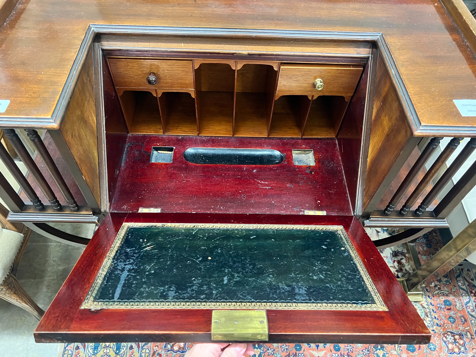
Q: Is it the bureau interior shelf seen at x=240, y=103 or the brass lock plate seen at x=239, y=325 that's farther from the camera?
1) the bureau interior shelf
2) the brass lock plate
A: 1) the bureau interior shelf
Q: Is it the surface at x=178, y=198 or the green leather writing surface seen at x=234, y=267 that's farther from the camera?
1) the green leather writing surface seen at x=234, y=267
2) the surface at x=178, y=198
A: 2) the surface at x=178, y=198
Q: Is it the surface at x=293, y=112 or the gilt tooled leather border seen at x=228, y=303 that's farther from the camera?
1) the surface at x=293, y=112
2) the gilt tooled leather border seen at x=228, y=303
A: 1) the surface at x=293, y=112
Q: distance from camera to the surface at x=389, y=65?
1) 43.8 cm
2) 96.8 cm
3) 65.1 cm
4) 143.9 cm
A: 3) 65.1 cm
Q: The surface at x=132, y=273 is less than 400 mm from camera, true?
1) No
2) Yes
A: 1) No
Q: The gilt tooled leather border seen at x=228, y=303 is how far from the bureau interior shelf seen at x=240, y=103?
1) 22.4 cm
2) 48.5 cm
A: 2) 48.5 cm
